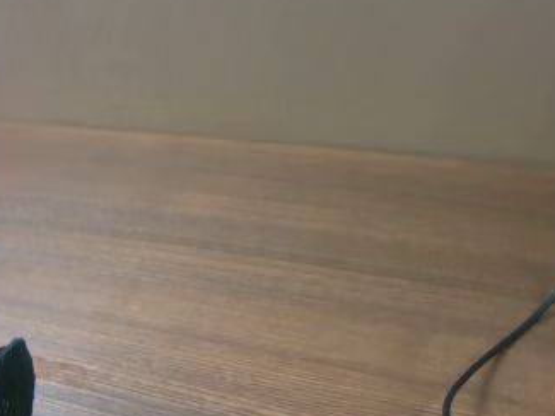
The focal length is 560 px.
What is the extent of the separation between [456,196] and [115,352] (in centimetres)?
33.4

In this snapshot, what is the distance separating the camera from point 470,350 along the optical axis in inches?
13.80

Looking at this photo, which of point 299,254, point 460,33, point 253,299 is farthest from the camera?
point 460,33

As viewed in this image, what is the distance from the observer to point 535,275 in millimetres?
412

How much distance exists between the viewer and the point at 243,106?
2.132 feet

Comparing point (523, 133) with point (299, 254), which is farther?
point (523, 133)

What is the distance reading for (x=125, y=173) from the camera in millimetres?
605

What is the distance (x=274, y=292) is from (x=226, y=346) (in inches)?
2.47

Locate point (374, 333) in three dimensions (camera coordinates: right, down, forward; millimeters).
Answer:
(65, 82, 369)

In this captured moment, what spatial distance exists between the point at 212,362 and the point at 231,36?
38.6 cm

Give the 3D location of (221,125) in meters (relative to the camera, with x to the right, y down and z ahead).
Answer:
(-0.068, -0.101, 0.672)

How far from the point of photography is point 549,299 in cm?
38.7

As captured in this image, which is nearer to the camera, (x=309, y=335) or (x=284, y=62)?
(x=309, y=335)

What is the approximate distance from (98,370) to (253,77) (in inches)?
14.97

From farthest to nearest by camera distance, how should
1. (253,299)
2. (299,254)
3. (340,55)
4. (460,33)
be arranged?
(340,55) → (460,33) → (299,254) → (253,299)

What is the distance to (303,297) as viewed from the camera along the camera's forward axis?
406 millimetres

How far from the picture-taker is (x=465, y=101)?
57.0 centimetres

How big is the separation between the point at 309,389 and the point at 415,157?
34.6cm

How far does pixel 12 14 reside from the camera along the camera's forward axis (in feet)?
2.236

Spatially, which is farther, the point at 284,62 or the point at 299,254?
the point at 284,62

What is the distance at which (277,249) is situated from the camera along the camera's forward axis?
461mm

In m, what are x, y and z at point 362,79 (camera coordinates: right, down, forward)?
(0.093, -0.140, 0.591)

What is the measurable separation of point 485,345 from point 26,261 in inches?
14.14
